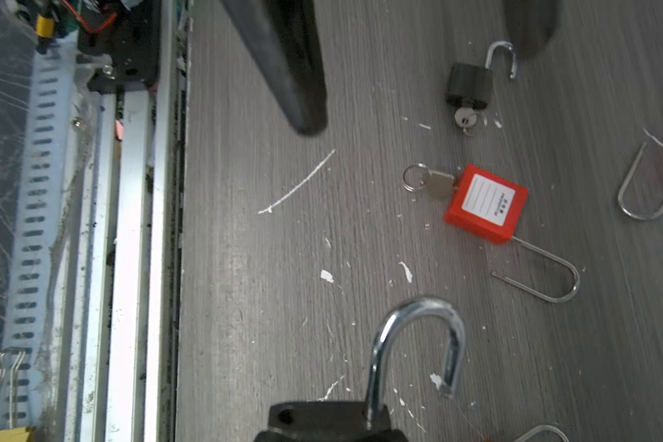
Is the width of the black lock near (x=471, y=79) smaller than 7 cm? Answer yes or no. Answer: yes
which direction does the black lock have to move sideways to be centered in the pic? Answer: left
